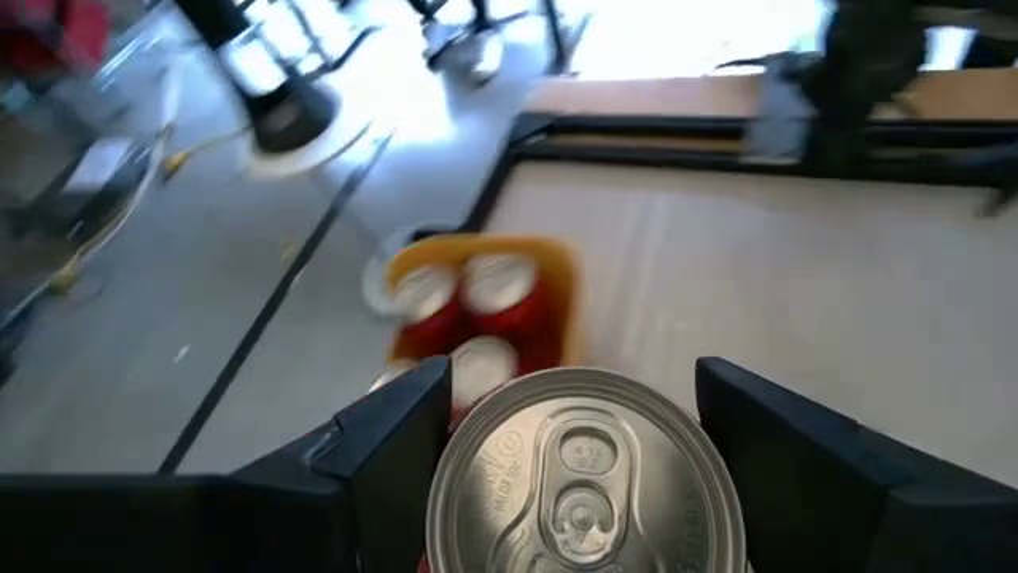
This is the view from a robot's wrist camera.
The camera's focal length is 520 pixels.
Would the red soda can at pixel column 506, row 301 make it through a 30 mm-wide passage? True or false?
False.
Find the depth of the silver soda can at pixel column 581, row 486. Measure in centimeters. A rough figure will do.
9 cm.
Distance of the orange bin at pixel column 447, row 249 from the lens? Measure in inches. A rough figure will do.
18 in.
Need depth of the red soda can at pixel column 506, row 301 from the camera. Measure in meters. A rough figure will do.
0.40 m.
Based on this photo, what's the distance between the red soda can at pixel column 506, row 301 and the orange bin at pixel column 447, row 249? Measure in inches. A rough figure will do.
4 in.
